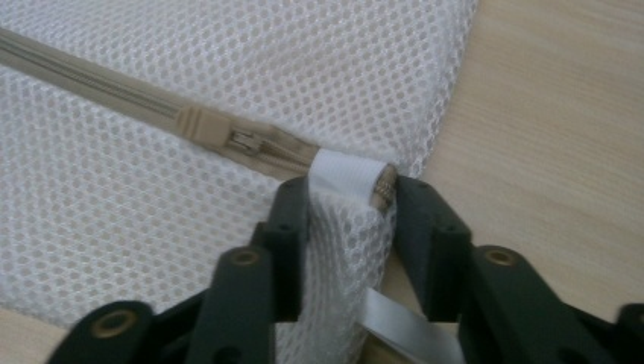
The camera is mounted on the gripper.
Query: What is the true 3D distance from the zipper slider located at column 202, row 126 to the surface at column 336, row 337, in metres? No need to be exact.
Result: My estimate is 0.07 m.
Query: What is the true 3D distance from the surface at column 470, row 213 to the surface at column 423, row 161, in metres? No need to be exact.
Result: My estimate is 0.03 m.
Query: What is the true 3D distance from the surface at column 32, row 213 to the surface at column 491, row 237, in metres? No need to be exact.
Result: My estimate is 0.15 m.
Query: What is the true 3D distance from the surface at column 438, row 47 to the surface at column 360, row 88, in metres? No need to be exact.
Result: My estimate is 0.03 m.
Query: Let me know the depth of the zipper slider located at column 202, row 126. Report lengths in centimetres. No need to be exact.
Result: About 10 cm from the camera.
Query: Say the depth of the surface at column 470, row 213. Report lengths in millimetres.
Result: 118 mm or so.
